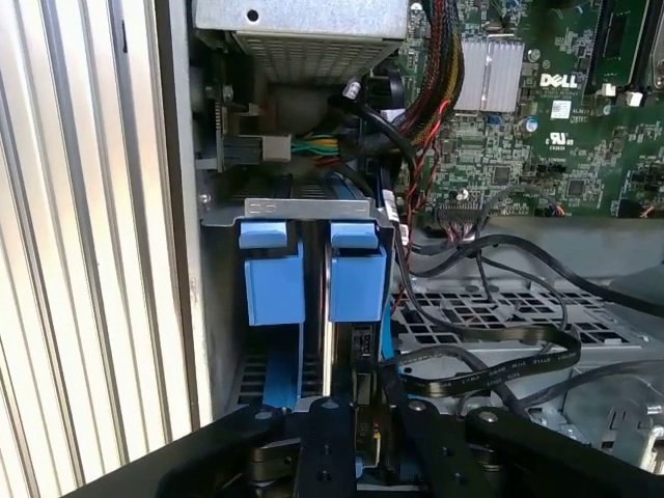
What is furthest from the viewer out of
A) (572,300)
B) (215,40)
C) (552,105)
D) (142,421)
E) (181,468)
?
(142,421)

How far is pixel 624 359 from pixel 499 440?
0.20m

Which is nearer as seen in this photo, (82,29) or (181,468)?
(181,468)

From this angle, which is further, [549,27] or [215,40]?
[549,27]

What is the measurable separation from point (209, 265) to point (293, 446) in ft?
0.24

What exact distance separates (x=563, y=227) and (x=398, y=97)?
0.590 feet

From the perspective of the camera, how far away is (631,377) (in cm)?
20.4

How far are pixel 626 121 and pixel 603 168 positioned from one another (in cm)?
3.4

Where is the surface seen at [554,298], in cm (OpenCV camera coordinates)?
(16.9, 3.3, 30.9)

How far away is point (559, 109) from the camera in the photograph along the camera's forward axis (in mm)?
279

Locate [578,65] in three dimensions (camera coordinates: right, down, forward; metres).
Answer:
(0.165, -0.126, 0.271)

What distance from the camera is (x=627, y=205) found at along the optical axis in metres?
0.30

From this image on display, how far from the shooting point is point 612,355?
239mm

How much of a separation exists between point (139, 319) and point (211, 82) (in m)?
0.22

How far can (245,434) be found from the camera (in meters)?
0.09

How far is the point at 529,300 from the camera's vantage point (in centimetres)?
30.7

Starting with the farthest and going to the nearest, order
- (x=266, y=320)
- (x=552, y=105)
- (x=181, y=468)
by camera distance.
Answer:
(x=552, y=105), (x=266, y=320), (x=181, y=468)

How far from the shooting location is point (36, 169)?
272mm

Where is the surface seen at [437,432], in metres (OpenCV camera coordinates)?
(0.024, 0.040, 0.092)

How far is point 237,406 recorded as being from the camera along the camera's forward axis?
0.704ft

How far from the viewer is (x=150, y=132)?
0.27 metres

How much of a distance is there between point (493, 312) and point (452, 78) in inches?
6.31

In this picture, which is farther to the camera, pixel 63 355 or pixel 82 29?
pixel 63 355
